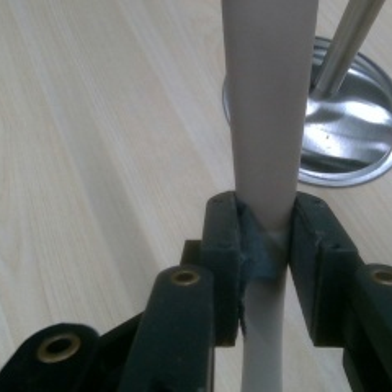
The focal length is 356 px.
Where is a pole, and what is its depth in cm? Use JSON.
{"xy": [343, 45], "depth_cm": 23.2}
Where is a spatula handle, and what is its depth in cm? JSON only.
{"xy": [268, 105], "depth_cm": 7.0}
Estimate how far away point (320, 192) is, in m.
0.25
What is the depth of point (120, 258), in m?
0.21
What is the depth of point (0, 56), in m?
0.26
